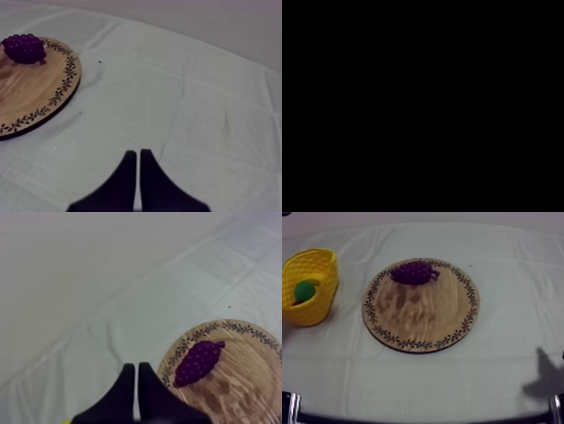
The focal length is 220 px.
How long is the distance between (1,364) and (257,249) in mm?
855

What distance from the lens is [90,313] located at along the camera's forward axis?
62.0 centimetres

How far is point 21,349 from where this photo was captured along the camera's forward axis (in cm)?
54.6

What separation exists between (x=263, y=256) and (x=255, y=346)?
0.30 meters

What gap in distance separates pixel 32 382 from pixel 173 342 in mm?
435

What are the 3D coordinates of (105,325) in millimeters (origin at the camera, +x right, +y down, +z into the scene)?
(-102, 20, 622)

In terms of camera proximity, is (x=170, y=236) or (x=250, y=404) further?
(x=170, y=236)

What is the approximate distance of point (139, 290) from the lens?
25.23 inches

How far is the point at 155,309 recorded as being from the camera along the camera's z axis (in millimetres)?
608

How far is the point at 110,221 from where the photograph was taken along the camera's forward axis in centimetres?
50.8

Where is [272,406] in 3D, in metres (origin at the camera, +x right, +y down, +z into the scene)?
(0.281, 0.185, 0.374)

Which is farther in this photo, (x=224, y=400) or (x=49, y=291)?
(x=49, y=291)

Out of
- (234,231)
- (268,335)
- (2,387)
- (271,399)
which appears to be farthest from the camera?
(234,231)

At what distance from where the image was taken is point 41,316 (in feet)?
1.76

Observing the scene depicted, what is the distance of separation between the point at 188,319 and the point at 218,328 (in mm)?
86

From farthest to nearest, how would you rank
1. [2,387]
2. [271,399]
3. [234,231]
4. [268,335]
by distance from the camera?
[234,231] > [2,387] > [268,335] > [271,399]

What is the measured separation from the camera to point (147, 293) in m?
0.64

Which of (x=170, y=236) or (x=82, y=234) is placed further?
(x=170, y=236)

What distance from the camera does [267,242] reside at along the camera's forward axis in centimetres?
59.9

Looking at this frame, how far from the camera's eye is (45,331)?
1.864ft

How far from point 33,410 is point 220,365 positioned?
520mm

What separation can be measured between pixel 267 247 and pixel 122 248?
1.513 feet

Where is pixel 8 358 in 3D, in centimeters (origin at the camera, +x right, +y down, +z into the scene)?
(-37.8, 11.5, 53.3)
